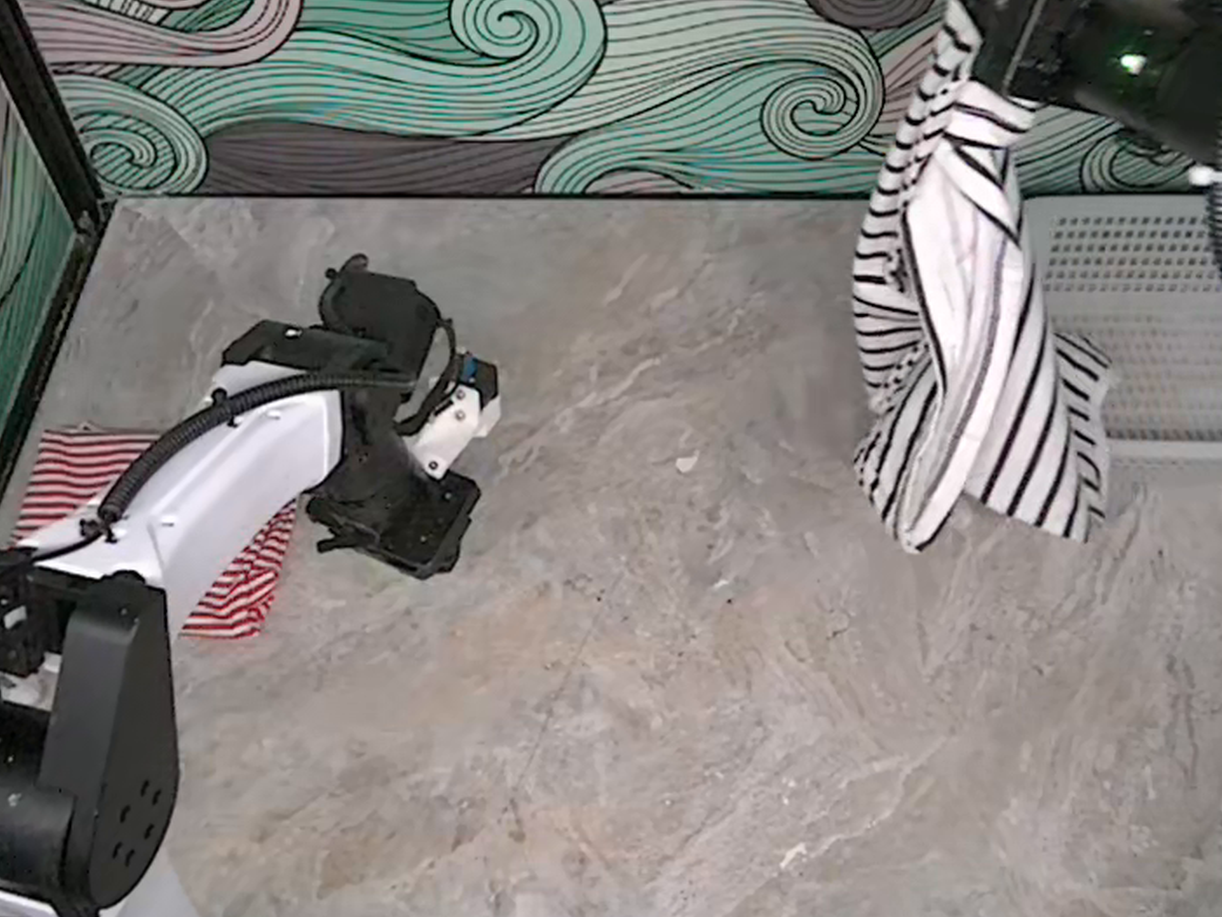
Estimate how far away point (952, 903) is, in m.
0.826
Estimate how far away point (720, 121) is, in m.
1.214
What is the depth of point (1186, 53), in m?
0.506
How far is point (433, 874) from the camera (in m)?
0.839
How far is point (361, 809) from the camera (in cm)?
86.2
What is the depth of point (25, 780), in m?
0.469
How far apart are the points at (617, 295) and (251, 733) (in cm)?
48.2
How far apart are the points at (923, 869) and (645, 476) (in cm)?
35.5
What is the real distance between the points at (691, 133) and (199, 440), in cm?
72.5
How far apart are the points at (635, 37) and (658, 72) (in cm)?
4.8
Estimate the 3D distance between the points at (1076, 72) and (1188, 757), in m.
0.570
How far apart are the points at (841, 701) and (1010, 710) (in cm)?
12.4
